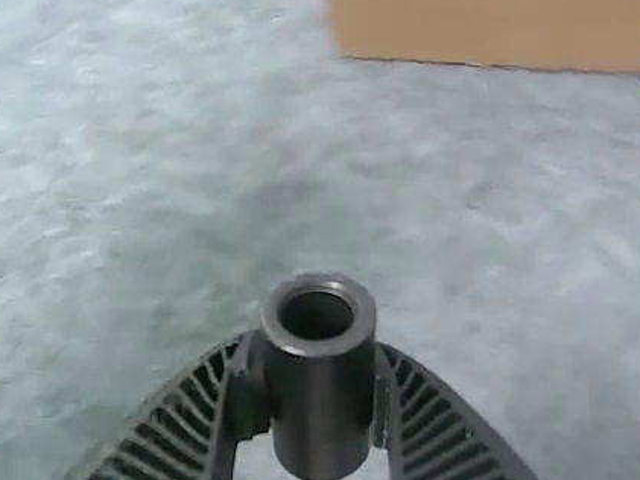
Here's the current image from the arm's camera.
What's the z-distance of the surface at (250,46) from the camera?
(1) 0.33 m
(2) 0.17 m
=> 1
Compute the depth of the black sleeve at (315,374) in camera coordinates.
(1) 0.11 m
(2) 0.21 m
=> 1
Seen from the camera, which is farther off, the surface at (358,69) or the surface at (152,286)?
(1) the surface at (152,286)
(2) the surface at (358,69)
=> 2
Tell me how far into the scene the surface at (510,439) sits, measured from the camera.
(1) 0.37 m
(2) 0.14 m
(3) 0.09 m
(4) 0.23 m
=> 4
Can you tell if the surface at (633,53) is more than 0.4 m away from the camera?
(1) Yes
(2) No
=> 2
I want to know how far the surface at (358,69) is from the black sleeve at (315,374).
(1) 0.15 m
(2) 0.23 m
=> 2
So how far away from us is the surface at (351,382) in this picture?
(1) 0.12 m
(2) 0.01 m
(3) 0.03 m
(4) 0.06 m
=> 1
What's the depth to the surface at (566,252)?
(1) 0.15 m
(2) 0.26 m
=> 2
